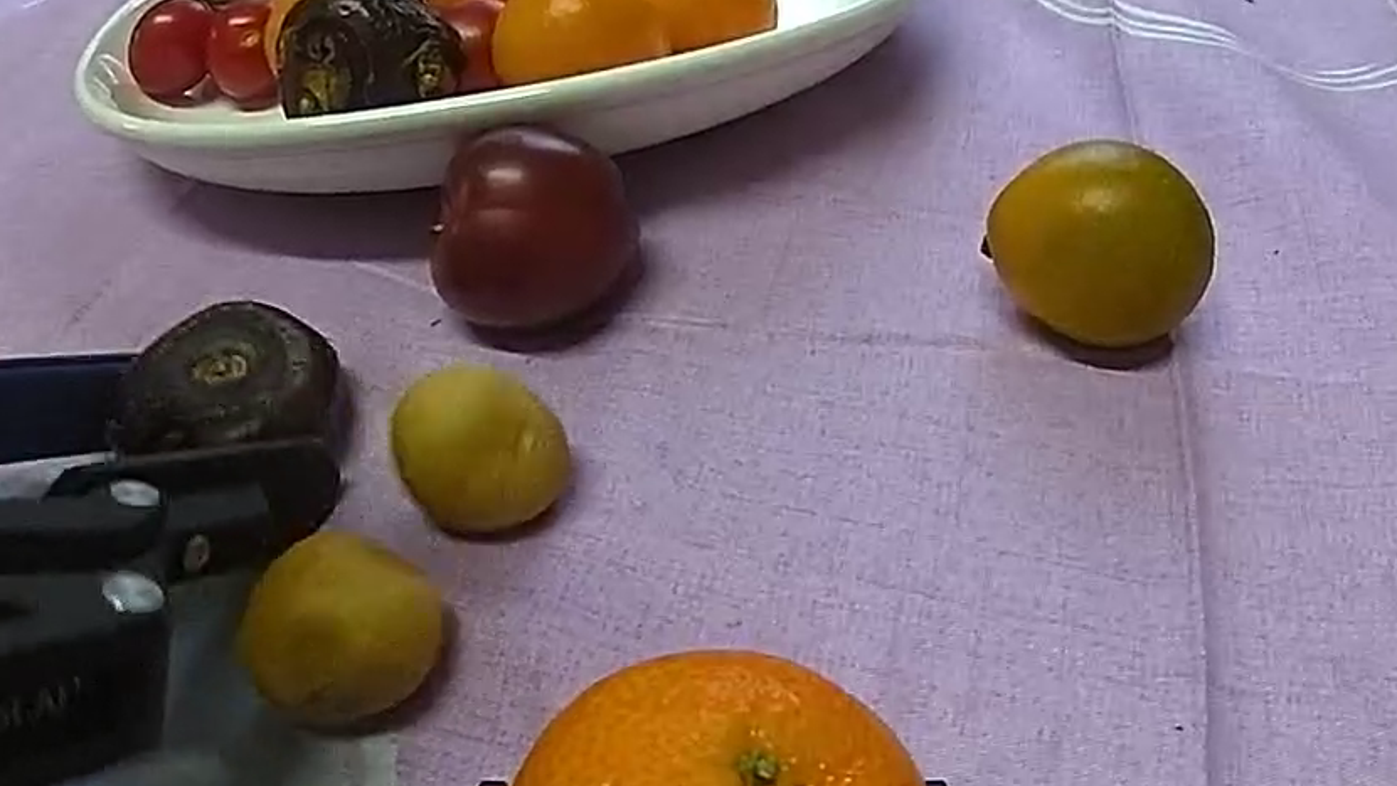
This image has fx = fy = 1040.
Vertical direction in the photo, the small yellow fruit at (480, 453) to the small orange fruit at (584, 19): up.
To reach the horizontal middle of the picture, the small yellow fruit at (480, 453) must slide right.
